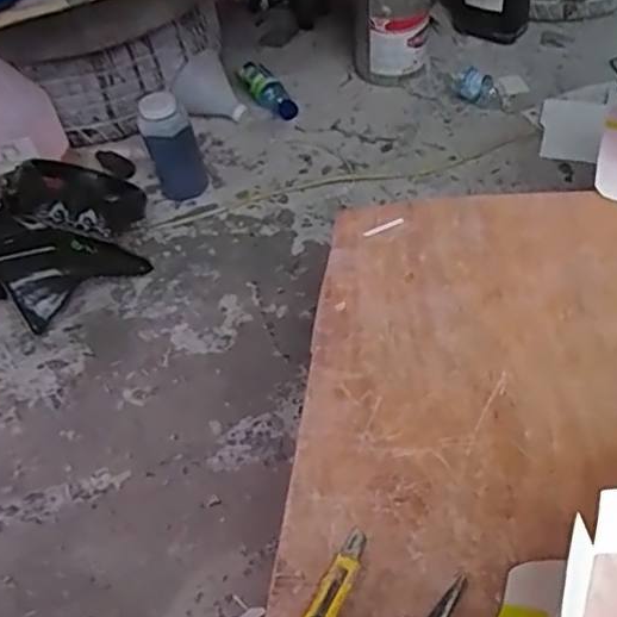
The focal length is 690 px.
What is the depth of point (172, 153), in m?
1.258
